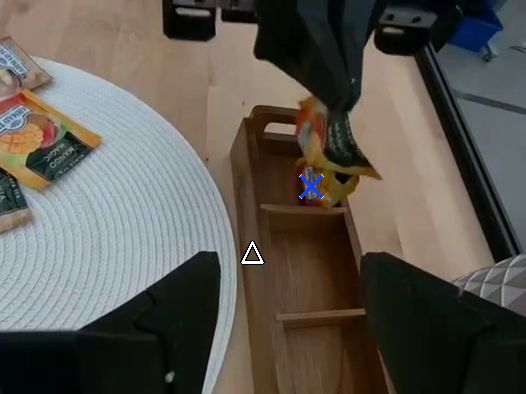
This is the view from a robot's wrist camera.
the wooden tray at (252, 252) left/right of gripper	left
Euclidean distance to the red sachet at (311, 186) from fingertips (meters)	0.197
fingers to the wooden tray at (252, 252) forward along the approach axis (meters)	0.129
